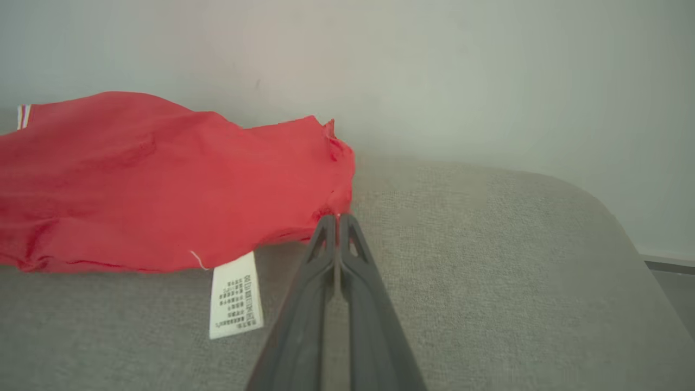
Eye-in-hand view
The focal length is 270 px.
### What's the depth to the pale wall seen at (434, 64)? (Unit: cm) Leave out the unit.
36.1

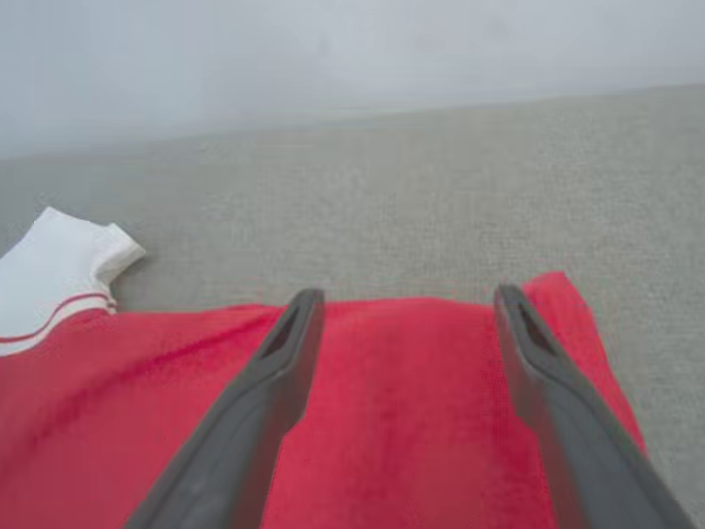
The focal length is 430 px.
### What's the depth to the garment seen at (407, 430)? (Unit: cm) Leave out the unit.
18.5

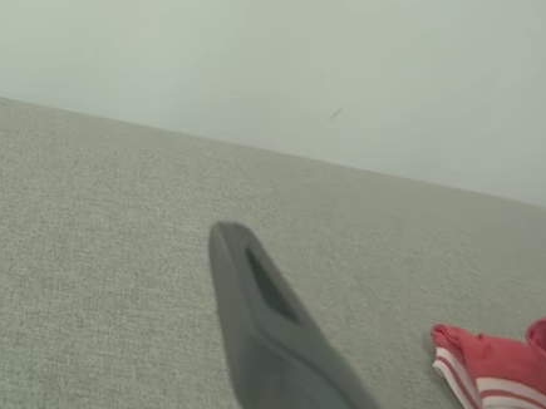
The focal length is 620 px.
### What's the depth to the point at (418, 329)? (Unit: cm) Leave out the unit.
36.9

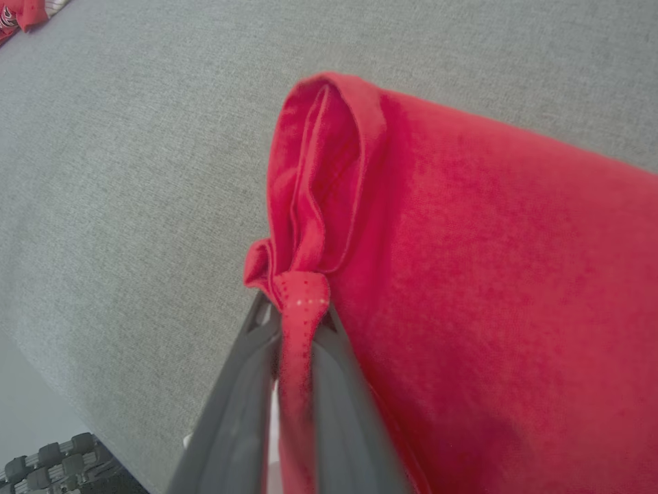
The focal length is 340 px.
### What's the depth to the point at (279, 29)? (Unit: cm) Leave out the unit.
20.6

